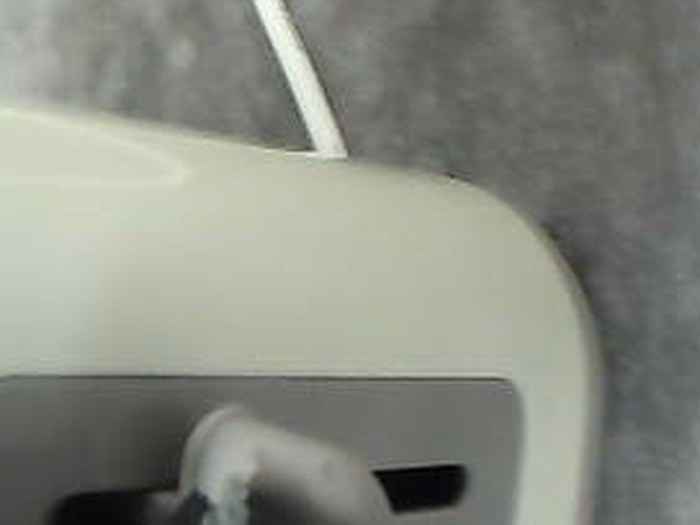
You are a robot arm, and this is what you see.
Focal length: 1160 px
Prompt: How far off is point (158, 335) from whoever took this picture?
Response: Depth: 5.8 inches.

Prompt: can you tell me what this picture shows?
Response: it's a blurry close-up of a rounded off-white plastic object with a grey inset panel and a white cord behind it, on a mottled grey surface.

Prompt: Work out how far point (400, 469) is from the camera's viewpoint.
Response: Roughly 7.0 inches.

Prompt: For this image, determine the depth of point (454, 281).
Response: The depth is 7.8 inches.

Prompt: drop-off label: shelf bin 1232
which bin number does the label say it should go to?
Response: the label says it should go to bin 1232.

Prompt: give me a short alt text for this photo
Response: close-up of the rounded corner of a pale plastic device on a grey surface.

Prompt: Checking: how far is the point at (238, 449) from my camera right now?
Response: Roughly 5.7 inches.

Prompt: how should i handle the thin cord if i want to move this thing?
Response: gently, without yanking it

